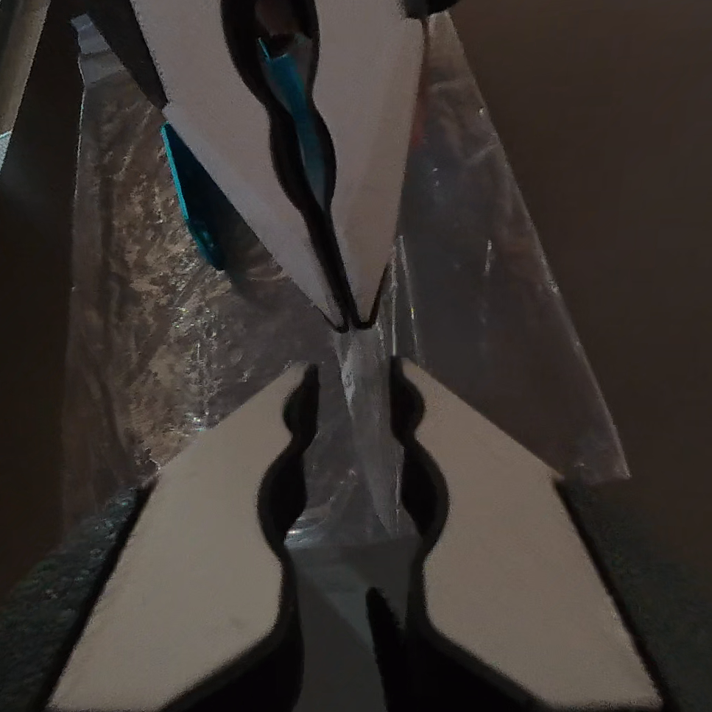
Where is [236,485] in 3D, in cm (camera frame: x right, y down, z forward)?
(-1.9, 2.1, 9.2)

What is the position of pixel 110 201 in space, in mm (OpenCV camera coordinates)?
(-106, -64, 268)

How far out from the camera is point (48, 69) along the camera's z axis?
1.114 feet

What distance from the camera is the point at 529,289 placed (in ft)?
0.593

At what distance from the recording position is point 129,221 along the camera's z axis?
0.258 m

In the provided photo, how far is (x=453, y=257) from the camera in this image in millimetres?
196

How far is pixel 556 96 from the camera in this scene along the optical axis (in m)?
0.214

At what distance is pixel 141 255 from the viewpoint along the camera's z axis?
0.246 m

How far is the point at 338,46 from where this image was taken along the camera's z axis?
134mm

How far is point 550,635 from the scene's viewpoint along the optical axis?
6.7 cm

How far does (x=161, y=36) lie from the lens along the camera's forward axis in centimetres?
14.1

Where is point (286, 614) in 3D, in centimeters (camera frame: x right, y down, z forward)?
(-0.9, 3.2, 7.0)
